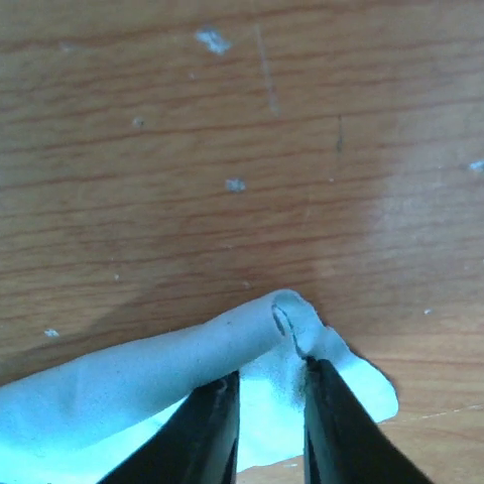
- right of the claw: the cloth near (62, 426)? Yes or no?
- No.
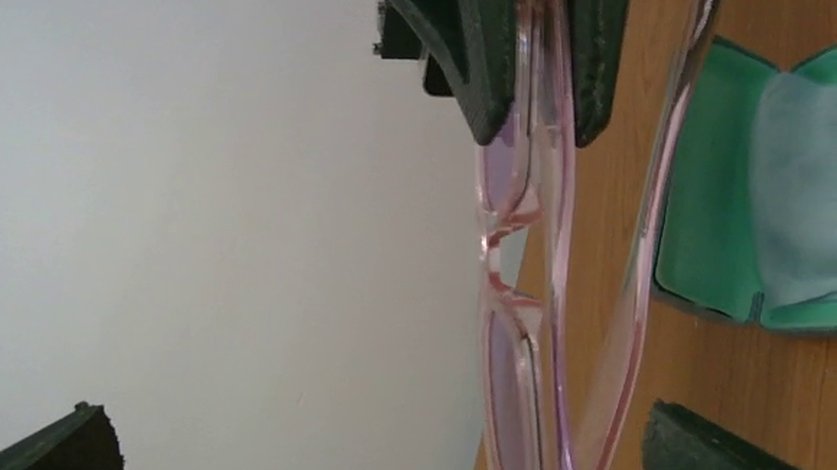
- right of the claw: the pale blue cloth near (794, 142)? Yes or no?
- Yes.
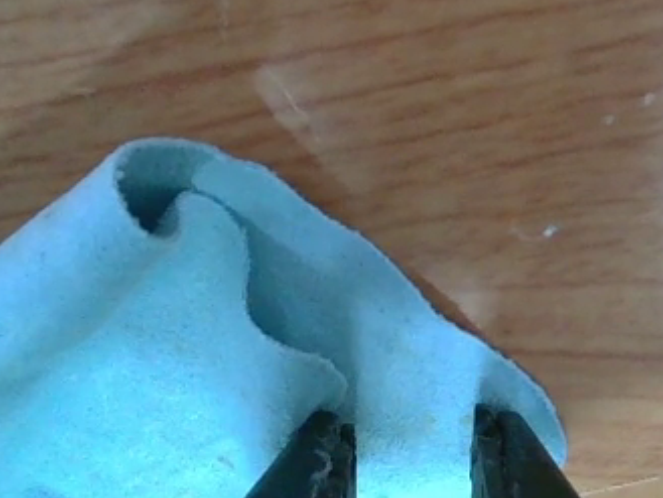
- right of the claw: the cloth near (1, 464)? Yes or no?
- No.
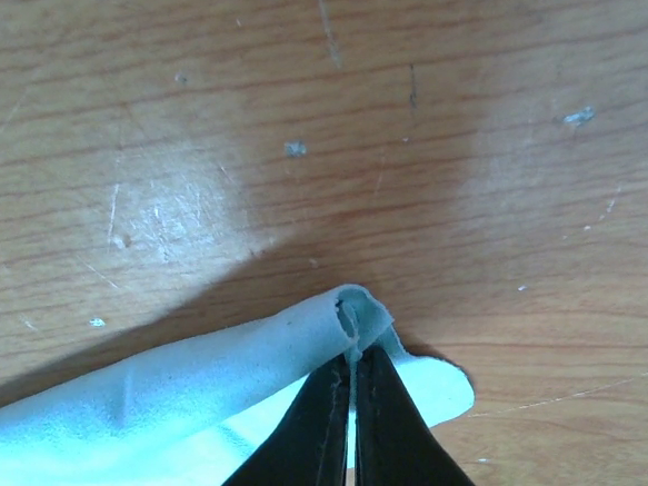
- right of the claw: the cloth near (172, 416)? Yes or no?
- No.
